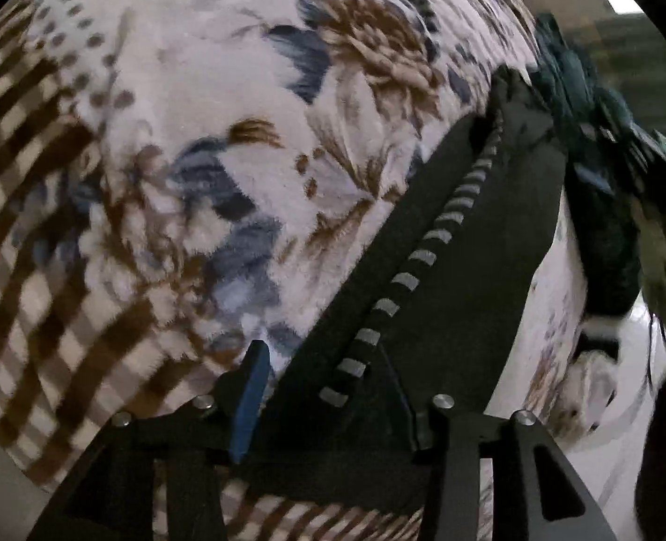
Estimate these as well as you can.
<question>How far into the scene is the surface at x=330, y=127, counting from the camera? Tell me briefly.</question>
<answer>155 mm or so.</answer>
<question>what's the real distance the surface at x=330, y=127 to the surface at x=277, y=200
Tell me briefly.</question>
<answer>Around 59 mm, point to point.</answer>
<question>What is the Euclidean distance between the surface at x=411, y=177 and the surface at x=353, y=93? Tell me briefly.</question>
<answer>Close to 72 mm.</answer>
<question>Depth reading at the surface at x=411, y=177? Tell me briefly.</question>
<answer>Depth: 194 mm.</answer>
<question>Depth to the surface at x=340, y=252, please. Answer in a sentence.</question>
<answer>The camera is 162 mm from the surface at x=340, y=252.</answer>
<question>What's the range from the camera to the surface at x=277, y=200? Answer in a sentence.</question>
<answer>It's about 140 mm away.</answer>
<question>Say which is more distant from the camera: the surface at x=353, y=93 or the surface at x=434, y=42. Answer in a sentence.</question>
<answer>It would be the surface at x=434, y=42.</answer>
